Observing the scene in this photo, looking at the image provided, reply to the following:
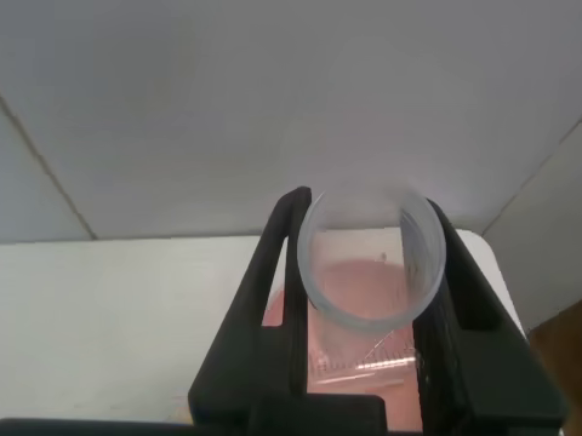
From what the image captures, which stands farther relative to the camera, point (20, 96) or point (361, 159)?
point (361, 159)

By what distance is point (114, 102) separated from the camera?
0.815 ft

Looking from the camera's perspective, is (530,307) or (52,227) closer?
(52,227)

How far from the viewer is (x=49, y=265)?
1.171 ft

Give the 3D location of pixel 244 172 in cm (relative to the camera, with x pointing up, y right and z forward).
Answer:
(3.5, -3.5, 31.0)

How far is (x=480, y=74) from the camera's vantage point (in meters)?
0.249

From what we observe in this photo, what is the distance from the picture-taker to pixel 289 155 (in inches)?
11.74

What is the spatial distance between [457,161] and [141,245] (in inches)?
11.46

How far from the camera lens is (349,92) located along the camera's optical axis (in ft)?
0.832

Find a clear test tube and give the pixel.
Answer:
(355,317)

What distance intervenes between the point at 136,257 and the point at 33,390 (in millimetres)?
123

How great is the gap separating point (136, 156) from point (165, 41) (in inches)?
3.83

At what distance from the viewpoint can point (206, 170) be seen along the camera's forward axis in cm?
30.5

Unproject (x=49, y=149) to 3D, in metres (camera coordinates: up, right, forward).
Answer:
(0.046, -0.161, 0.277)

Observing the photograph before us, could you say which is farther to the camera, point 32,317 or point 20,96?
point 32,317

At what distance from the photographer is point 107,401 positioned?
0.297 meters

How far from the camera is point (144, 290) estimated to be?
0.349 meters

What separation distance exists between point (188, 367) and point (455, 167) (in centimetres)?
27.4
